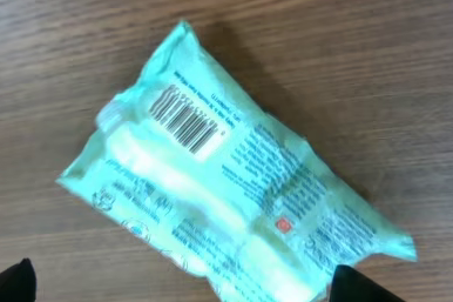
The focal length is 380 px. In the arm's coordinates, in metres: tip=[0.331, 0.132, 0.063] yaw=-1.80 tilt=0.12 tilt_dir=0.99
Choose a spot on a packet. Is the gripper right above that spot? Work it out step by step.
Packet: at (194, 168)
Where the gripper would land: (197, 186)
Error right in the image ≈ -0.002 m
Error up in the image ≈ 0.007 m
Image right, in the arm's axes = (cos(yaw), sin(yaw)) = (cos(-1.80), sin(-1.80)) = (-0.227, -0.974)
Image up, in the arm's axes = (-sin(yaw), cos(yaw)) = (0.974, -0.227)
Move = error right · image right + error up · image up = -0.002 · (-0.227, -0.974) + 0.007 · (0.974, -0.227) = (0.007, 0.000) m
New position = tip + move = (0.331, 0.132) + (0.007, 0.000) = (0.338, 0.132) m
Length of the move = √(0.007² + 0.000²) = 0.007 m
Lined up (within 0.02 m)? 0.007 < 0.02, so yes
